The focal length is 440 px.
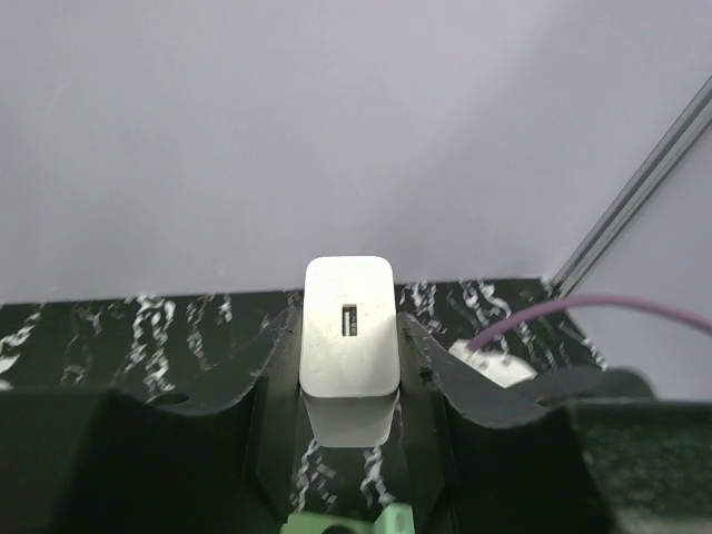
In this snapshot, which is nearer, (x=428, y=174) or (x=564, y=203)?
(x=428, y=174)

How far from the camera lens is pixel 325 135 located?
1.387 ft

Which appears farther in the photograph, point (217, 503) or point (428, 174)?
point (428, 174)

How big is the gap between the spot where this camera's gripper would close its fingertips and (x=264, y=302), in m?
0.417

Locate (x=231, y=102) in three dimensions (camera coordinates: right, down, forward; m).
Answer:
(-0.109, -0.145, 0.373)

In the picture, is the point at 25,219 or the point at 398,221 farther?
the point at 398,221

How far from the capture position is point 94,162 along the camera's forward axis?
1.240 feet

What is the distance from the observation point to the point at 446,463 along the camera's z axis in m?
0.069

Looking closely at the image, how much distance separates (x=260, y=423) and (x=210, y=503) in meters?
0.019

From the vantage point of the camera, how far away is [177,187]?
0.418m

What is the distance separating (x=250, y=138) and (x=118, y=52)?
0.121 m

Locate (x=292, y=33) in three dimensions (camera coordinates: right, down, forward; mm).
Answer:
(-53, -190, 346)

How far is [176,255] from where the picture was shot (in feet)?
1.575

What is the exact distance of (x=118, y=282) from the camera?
48.4 cm

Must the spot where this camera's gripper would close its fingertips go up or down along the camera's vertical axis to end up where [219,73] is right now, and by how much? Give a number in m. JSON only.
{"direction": "up", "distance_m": 0.181}

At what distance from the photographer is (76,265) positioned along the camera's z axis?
452 millimetres

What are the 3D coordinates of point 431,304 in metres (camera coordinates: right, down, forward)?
(0.104, 0.047, 0.618)

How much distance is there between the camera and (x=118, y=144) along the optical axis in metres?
0.372

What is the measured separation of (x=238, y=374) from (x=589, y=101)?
0.534 meters

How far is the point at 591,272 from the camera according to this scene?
0.695 meters

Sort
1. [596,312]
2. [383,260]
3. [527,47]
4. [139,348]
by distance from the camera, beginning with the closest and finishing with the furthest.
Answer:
[383,260] < [527,47] < [139,348] < [596,312]

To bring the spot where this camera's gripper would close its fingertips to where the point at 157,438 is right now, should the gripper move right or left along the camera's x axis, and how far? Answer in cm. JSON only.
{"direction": "left", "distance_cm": 1.9}

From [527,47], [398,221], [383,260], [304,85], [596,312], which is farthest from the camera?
[596,312]

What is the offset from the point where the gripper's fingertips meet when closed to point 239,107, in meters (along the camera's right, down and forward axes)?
(-0.101, -0.163, 0.229)

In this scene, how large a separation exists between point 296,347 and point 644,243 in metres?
0.654

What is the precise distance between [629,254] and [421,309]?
0.323 m

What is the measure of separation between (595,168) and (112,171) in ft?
1.869
